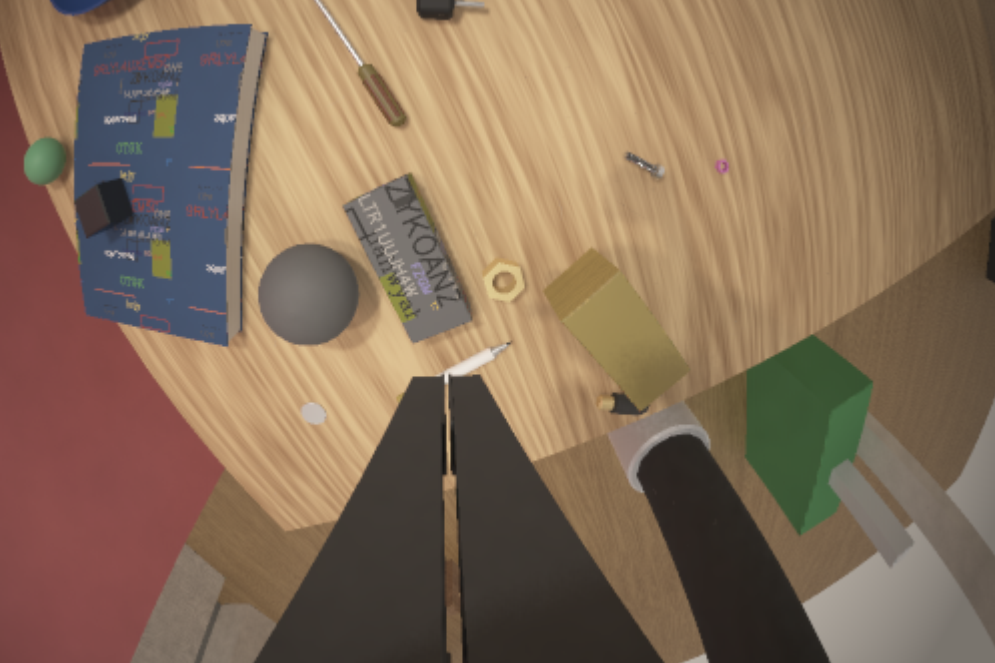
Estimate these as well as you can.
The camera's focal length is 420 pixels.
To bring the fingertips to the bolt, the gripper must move 137mm right, 54mm up and 188mm forward.
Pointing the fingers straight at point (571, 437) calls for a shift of 115mm right and 179mm down.
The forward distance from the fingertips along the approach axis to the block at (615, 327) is 141mm.
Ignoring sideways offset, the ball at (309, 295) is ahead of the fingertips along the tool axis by 137mm.
